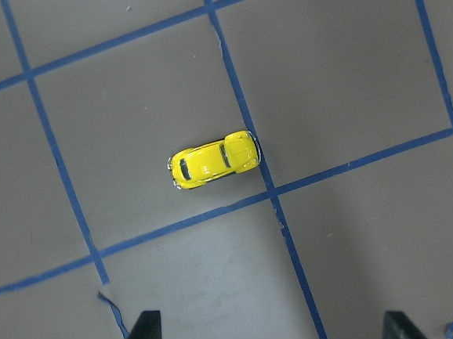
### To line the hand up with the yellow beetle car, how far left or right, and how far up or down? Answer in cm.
Left: 1.9 cm / up: 7.0 cm

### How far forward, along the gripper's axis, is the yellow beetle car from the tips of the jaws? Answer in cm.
Approx. 23.5 cm

